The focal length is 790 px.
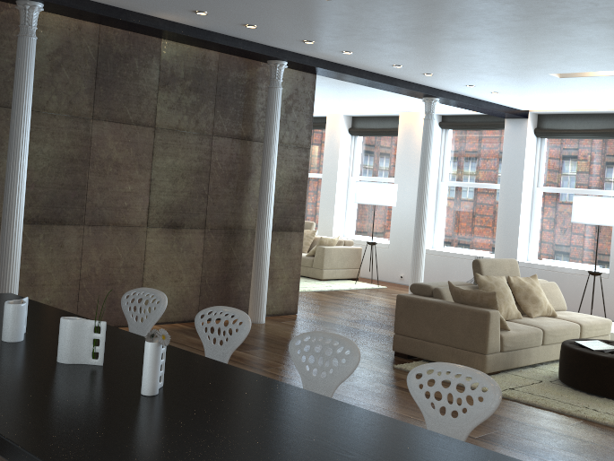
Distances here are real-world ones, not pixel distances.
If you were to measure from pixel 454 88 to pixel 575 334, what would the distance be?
3792mm

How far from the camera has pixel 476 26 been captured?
672 cm

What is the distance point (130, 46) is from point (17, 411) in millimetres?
5700

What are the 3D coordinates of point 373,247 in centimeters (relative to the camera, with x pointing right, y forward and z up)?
(120, 1447, -31)

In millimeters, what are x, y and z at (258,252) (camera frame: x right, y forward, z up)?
(-534, 8753, -239)

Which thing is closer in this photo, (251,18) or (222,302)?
(251,18)

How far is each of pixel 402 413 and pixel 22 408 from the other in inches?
140

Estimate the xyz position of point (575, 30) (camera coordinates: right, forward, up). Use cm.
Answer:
(223, 663, 166)

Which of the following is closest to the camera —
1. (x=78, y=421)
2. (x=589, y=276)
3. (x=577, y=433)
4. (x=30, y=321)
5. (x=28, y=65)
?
(x=78, y=421)

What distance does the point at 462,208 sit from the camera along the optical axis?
535 inches

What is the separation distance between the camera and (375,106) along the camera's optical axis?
13.2 meters

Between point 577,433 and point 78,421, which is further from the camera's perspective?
point 577,433

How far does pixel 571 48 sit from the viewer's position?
737 centimetres

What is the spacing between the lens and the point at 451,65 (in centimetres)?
876

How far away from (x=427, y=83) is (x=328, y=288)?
12.2 feet

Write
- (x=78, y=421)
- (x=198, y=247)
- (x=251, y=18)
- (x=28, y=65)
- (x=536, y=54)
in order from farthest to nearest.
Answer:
(x=198, y=247), (x=536, y=54), (x=251, y=18), (x=28, y=65), (x=78, y=421)

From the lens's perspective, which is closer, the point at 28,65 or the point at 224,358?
the point at 224,358

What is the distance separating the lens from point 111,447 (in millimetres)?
2225

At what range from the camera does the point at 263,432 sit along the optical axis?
2.49 metres

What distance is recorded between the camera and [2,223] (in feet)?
21.7

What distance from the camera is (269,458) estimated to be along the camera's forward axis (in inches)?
89.0

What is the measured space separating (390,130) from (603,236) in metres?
4.29

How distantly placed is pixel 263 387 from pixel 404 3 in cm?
395
